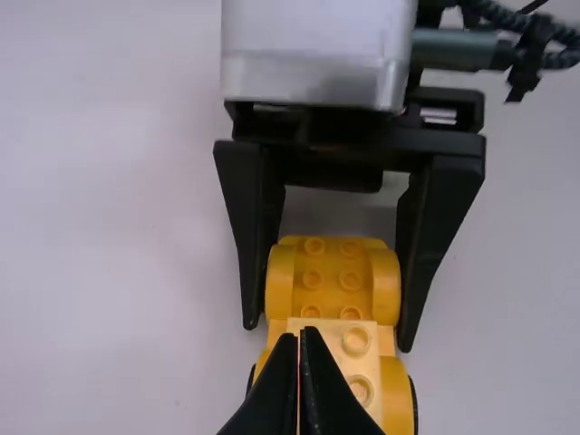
Q1. Camera-to-point at (423, 198) range?
A1. 0.129 m.

Q2. How much farther from the viewer is the point at (18, 172) than the point at (464, 320)?
A2. 0.057 m.

Q3. Estimate depth: the point at (407, 327).
A3. 0.142 m.

Q4. Quick one: the point at (535, 206) nearer the lens than the point at (128, 104)?
A4. Yep.

Q5. does the point at (307, 157) exceed 0.3 m in distance from the camera
A5. Nope.

